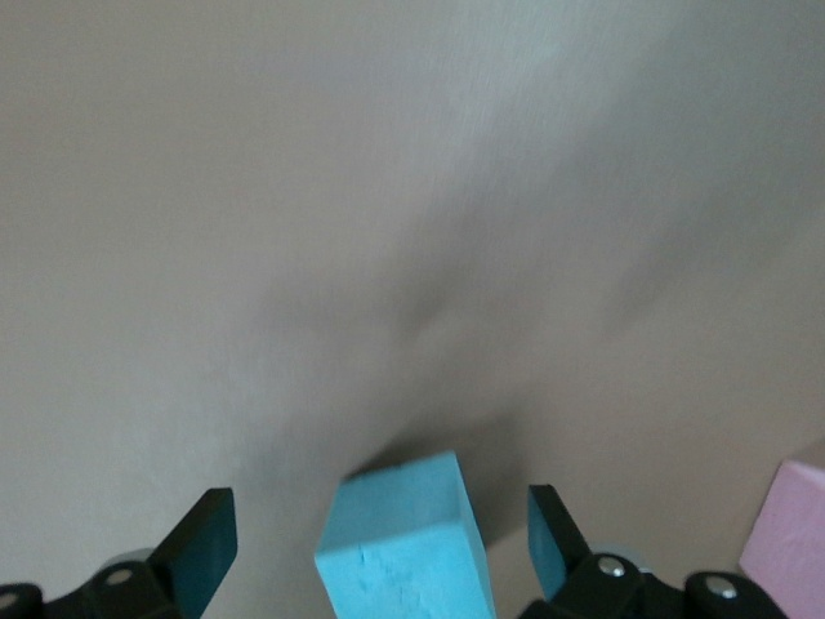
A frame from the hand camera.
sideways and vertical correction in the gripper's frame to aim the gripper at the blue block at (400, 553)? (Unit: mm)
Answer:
right by 5mm, down by 35mm
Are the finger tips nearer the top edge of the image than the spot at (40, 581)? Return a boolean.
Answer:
true
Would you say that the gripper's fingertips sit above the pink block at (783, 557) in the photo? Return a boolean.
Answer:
true
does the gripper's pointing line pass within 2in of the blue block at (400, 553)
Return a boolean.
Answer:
true
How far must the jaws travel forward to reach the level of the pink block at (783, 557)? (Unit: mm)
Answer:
roughly 59mm
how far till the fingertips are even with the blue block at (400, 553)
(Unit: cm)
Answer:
roughly 2.1cm
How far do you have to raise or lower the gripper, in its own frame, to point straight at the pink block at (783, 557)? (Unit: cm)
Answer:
down by 6.3cm
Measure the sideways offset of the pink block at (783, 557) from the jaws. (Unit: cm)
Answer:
right by 18.3cm
